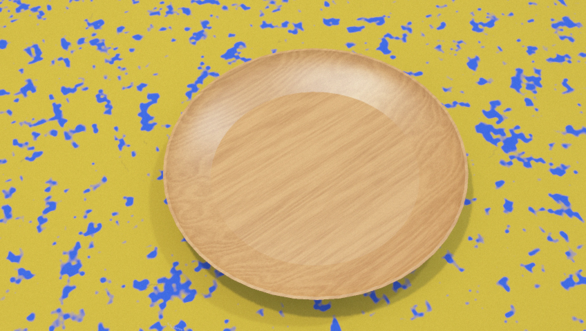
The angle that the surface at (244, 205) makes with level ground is 0°.
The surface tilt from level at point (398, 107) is 23°.
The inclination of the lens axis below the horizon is 56°.
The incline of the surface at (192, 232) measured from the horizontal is 35°.
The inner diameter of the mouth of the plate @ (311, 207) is 14.4 centimetres.
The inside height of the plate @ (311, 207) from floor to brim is 1.1 centimetres.
